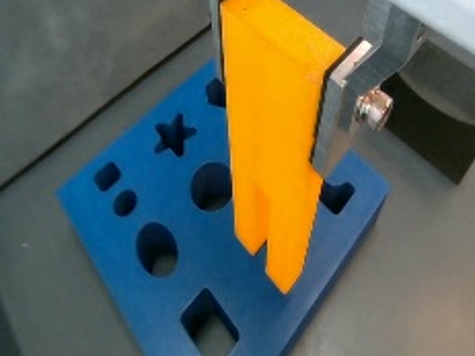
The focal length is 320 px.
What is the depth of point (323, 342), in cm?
28.8
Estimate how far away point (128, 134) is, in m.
0.338
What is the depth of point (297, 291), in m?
0.259
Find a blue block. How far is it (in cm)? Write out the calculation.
Location: (157, 198)
Endpoints: (86, 166), (308, 316)
Span in the image = √((308 − 86)² + (316 − 166)²) = 268 px
True span ≈ 23.8 cm
Depth = focal length × true span / span in the image = 320 × 23.8 / 268 = 28.4 cm
